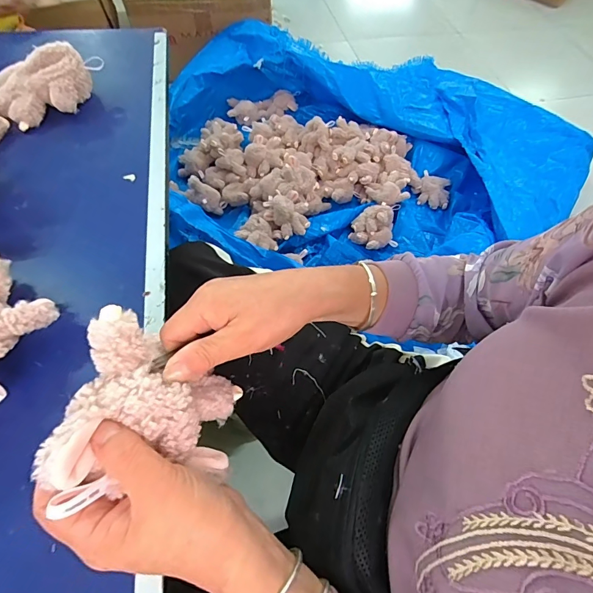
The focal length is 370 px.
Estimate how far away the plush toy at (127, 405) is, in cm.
26.7
